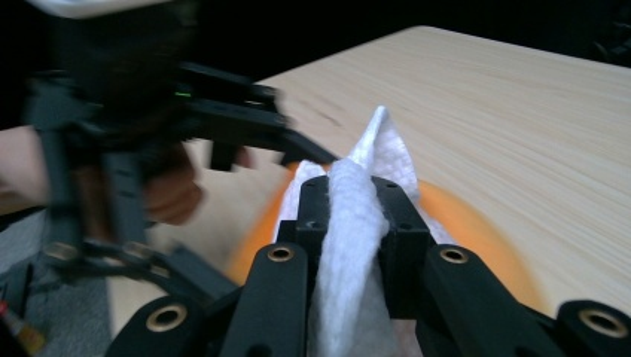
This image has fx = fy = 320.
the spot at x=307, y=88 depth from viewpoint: 471 mm
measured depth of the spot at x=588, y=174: 268 mm
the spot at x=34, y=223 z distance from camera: 1359 mm
